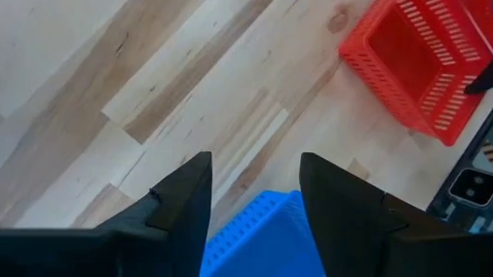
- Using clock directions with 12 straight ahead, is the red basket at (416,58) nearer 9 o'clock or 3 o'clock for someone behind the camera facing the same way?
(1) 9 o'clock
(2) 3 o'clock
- (2) 3 o'clock
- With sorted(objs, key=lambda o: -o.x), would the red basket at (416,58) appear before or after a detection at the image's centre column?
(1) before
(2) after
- (1) before
